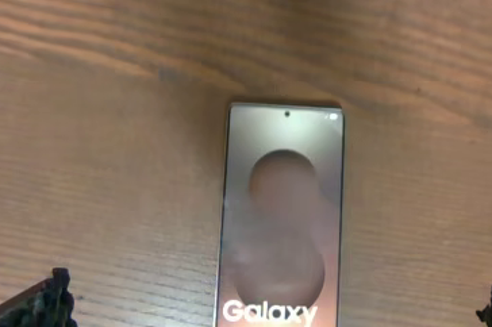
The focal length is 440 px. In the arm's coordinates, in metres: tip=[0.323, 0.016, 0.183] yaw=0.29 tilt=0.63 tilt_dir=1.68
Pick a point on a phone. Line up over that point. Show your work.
Phone: pixel (281, 233)
Going straight down, the gripper lands at: (251, 252)
Gap right in the picture ≈ 0.019 m
Gap up in the picture ≈ 0.011 m
Picture right, in the arm's axes = (cos(yaw), sin(yaw)) = (cos(0.29), sin(0.29)) = (0.958, 0.286)
Picture up, in the arm's axes = (-sin(yaw), cos(yaw)) = (-0.286, 0.958)
Move = gap right × picture right + gap up × picture up = 0.019 × (0.958, 0.286) + 0.011 × (-0.286, 0.958) = (0.015, 0.016) m
New position = tip + move = (0.323, 0.016) + (0.015, 0.016) = (0.338, 0.032) m
Length of the move = √(0.015² + 0.016²) = 0.022 m
Lined up before moving (within 0.02 m)? 0.022 ≥ 0.02, so no
